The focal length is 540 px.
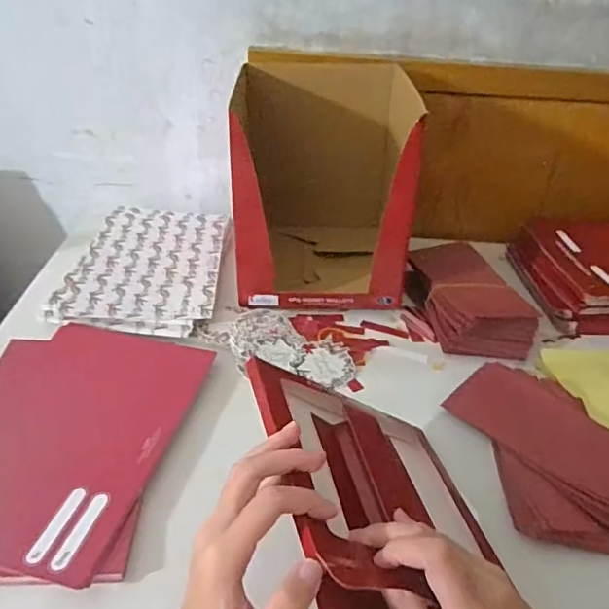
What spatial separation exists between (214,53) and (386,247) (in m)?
0.381

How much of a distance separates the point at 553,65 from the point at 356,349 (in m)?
0.532

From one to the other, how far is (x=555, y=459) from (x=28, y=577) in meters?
0.433

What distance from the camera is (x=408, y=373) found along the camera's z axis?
59.4cm

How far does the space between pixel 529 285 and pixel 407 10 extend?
0.419 meters

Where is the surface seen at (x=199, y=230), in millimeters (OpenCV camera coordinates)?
(-153, -109, 793)

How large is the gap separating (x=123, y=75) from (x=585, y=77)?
677mm

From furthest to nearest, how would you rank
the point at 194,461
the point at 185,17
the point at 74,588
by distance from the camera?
the point at 185,17 → the point at 194,461 → the point at 74,588

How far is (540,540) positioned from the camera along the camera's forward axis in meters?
0.437

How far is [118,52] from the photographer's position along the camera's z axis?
0.774 m

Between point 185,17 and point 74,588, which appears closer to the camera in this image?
point 74,588

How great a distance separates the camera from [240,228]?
61.2 centimetres

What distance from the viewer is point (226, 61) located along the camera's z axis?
0.765 metres

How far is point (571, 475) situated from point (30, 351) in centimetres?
53.8

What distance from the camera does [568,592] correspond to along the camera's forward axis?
406 mm

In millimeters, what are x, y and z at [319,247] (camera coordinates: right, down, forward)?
(23, -87, 827)

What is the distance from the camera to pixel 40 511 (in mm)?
423

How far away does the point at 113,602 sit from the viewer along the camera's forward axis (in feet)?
1.238

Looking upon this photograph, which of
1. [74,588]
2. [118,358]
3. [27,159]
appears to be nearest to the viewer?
[74,588]

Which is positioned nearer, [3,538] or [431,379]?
[3,538]

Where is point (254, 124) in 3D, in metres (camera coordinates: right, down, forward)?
(-0.070, -0.253, 0.759)

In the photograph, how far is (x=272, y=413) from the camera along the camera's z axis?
0.374 meters

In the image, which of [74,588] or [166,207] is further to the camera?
[166,207]
